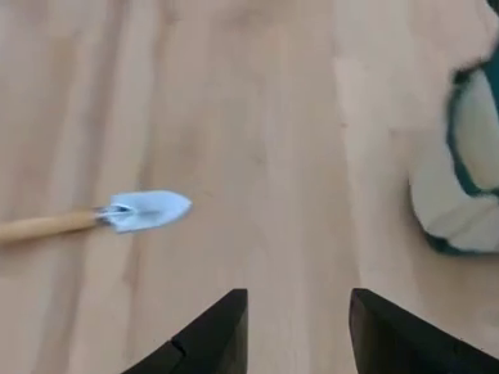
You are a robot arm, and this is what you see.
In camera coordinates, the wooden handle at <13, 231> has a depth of three hundred forty-six millimetres.
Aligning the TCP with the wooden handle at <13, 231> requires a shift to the left.
